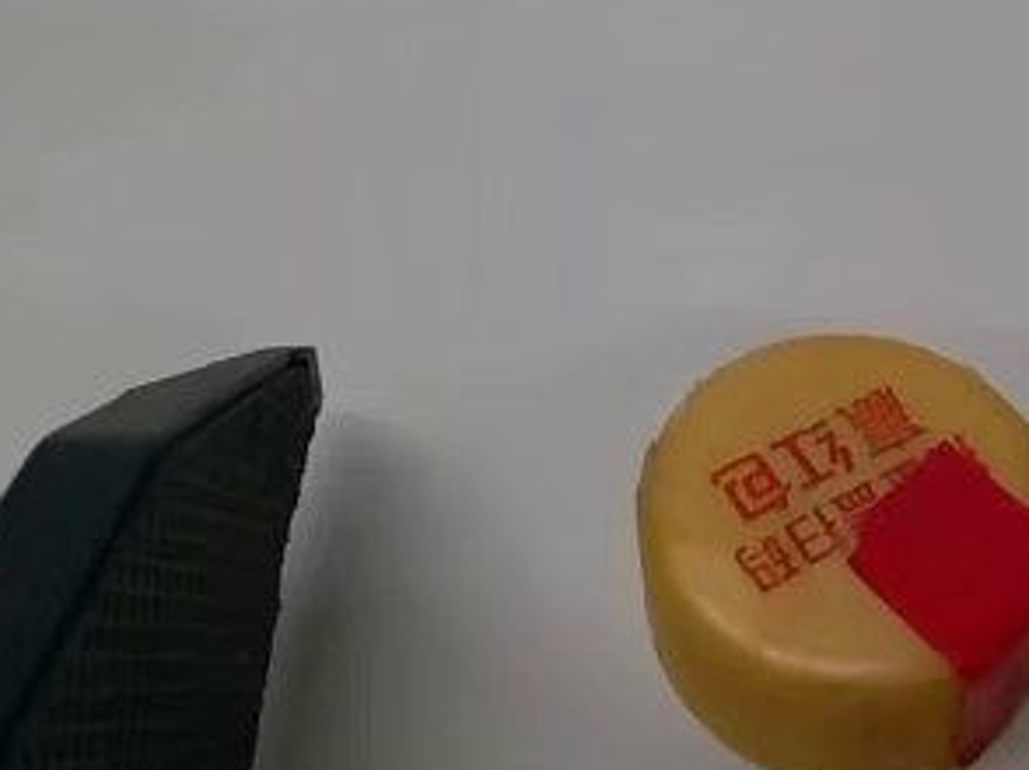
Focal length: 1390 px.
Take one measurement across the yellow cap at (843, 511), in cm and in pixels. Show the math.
True size ~ 3.1 cm
Edge pixels: (749, 757), (908, 346)
Size in the image = sqrt((908 - 749)**2 + (757 - 346)**2) = 441 px
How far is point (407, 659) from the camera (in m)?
0.10
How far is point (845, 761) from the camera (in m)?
0.09
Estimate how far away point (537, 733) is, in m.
0.10
